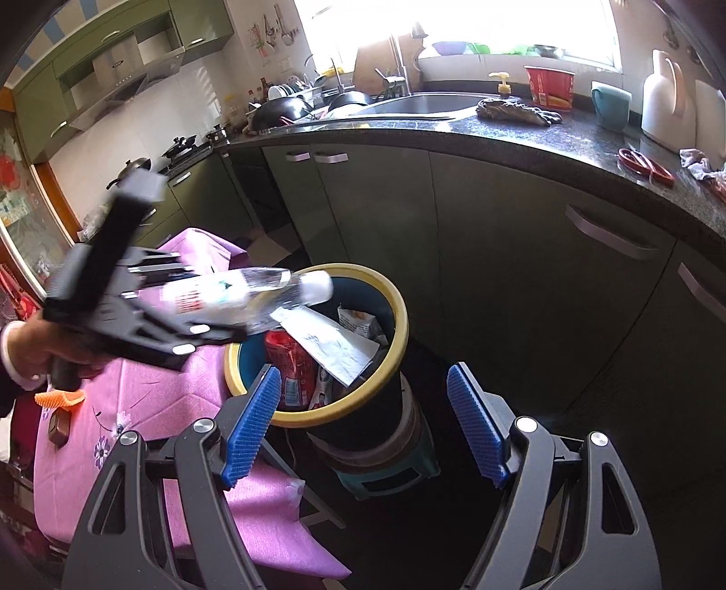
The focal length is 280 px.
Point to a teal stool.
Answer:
(389, 476)

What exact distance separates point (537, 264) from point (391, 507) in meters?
0.76

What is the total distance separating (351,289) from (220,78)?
2481 mm

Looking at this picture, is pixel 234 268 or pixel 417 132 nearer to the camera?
pixel 417 132

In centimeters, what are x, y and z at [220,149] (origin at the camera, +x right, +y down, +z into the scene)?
(-86.0, -92.8, 139.0)

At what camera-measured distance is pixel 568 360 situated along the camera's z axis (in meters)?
0.42

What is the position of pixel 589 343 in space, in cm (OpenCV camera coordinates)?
(39.9, 7.6, 36.0)

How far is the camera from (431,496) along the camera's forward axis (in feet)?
2.16

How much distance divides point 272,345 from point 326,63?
1499mm

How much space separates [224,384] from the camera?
0.31 meters

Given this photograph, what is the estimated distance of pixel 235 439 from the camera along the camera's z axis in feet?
0.23

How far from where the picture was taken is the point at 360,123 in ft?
1.71

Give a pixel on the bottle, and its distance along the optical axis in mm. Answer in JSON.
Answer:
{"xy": [254, 290], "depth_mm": 221}

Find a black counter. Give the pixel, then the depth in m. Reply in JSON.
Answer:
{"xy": [544, 135], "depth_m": 0.290}

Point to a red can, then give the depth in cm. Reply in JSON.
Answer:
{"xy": [290, 363], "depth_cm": 33.5}

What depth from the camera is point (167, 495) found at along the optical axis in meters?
0.16

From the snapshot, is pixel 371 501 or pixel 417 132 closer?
pixel 417 132

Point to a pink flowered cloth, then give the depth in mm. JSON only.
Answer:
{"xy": [159, 417], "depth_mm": 225}

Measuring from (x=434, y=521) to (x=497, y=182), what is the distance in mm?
851

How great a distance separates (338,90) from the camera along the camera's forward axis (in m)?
1.08

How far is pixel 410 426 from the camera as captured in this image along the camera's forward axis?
1.554ft

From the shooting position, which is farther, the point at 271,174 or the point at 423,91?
the point at 271,174
